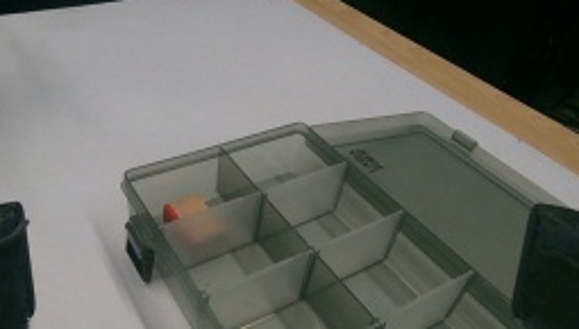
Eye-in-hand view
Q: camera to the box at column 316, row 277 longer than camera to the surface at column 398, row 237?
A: No.
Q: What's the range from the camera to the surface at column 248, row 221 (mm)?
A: 285 millimetres from the camera.
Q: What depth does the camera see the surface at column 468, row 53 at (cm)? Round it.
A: 154 centimetres.
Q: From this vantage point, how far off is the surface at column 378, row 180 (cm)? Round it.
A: Roughly 35 centimetres.
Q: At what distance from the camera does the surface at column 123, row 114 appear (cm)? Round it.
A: The surface at column 123, row 114 sits about 39 centimetres away.
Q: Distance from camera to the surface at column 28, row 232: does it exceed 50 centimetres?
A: No.
